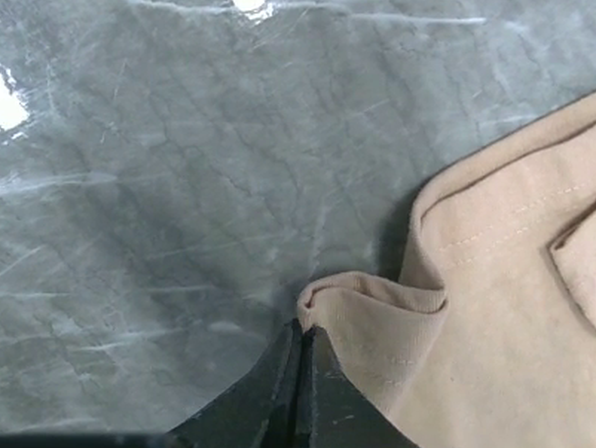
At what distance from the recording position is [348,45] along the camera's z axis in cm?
14.2

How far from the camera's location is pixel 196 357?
0.157 metres

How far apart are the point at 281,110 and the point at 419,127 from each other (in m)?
0.037

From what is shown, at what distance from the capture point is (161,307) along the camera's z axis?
0.150 meters

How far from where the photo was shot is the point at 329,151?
14.8 centimetres

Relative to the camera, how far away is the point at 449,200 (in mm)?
160

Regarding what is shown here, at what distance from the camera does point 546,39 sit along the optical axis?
0.155 m

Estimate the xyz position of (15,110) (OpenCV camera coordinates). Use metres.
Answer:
(-0.060, -0.024, 0.128)

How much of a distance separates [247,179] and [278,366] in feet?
0.172

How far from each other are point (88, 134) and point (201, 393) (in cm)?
7.5

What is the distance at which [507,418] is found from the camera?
0.638 feet

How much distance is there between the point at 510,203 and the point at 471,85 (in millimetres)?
37

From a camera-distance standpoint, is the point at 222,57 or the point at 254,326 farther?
the point at 254,326

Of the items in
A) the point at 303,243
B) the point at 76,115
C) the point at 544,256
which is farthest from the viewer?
the point at 544,256

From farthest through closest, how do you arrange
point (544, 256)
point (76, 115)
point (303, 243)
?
point (544, 256) → point (303, 243) → point (76, 115)

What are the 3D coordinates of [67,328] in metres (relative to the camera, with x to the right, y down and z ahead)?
(-0.057, 0.026, 0.145)

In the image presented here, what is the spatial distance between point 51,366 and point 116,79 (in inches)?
2.86

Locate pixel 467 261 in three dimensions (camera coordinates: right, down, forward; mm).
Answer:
(50, 11, 169)

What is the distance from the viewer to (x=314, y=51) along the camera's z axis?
14.0cm

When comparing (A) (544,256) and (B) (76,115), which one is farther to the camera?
(A) (544,256)

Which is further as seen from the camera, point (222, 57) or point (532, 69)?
point (532, 69)

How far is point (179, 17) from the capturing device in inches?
5.15
